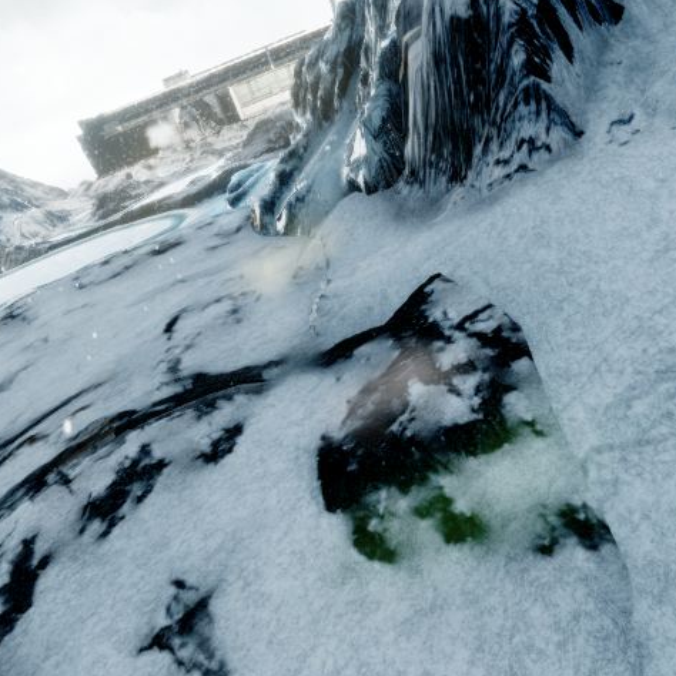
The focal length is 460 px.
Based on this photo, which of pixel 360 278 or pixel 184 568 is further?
pixel 360 278

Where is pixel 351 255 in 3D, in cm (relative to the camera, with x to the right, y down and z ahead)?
(20, -129, 699)

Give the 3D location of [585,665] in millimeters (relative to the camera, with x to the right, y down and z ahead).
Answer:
(1079, 1423, 2088)

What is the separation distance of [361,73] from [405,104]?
3032mm

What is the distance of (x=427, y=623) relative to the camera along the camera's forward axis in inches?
95.7

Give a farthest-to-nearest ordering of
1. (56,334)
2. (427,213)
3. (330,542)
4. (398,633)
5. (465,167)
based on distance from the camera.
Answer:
1. (56,334)
2. (427,213)
3. (465,167)
4. (330,542)
5. (398,633)

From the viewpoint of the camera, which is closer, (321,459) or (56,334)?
(321,459)

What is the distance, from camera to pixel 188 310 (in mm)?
7760

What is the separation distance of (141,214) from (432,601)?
2057cm

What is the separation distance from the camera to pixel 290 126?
24.2 m

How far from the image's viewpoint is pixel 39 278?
17.7 m

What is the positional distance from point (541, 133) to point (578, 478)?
3641 mm

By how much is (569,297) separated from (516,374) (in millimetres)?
786

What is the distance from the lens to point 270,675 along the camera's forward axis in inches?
99.1

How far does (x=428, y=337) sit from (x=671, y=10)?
181 inches

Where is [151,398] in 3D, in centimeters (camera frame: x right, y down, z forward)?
(-214, 68, 525)

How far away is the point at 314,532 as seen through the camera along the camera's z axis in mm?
3036

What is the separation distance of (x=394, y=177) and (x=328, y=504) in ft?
19.3

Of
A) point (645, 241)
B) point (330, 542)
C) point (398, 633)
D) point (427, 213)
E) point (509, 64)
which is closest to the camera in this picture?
point (398, 633)

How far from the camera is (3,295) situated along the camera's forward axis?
17.3 meters

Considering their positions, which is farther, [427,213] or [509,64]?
[427,213]

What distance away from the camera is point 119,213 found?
77.7 feet

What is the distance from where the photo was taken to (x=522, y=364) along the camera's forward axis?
132 inches
